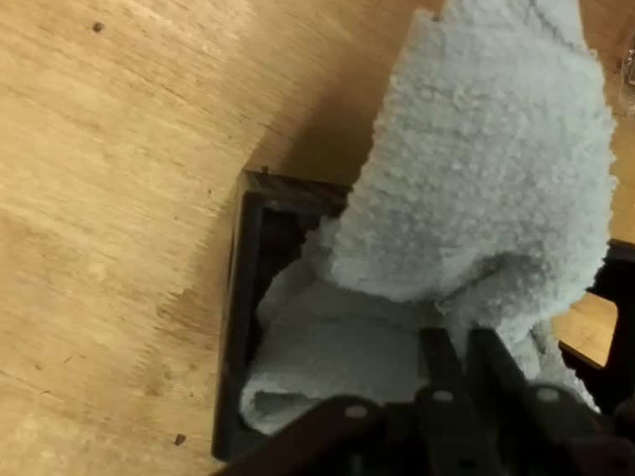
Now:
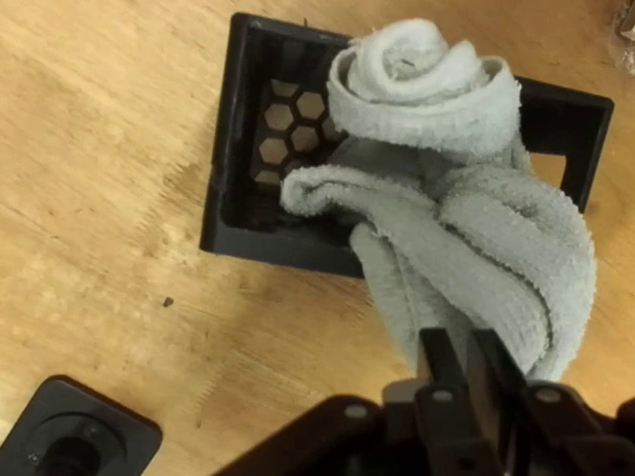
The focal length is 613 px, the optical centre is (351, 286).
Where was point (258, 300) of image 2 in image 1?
hidden
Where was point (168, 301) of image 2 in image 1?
[179, 439]
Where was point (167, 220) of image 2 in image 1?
[167, 354]
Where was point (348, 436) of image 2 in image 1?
on the gripper
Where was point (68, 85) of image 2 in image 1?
[38, 229]
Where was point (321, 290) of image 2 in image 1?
hidden
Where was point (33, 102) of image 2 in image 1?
[1, 253]
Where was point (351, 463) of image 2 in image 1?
on the gripper
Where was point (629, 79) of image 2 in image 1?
out of view
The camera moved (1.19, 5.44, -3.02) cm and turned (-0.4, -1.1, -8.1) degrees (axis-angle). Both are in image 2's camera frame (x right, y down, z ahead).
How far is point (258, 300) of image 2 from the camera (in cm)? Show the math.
In image 1: hidden, so can't triangulate
Depth by eye ≈ 35.4 cm
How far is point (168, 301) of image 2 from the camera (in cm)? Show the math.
In image 1: (179, 439)
Lens distortion: small
With the camera's turn undone = (179, 439) rotated by (0.4, 1.1, 8.1) degrees = (172, 409)
Disparity in y = 409 − 301 = 108 px
Pixels from centre = 409 − 286 = 123 px
Depth = (focal length × move down − pixels from centre × move ahead) ÷ disparity = (613 × 5.44 − 123 × (-3.02)) ÷ 108 = (3334.72 − (-371.46)) ÷ 108 = 3706.18 ÷ 108 = 34.3 cm
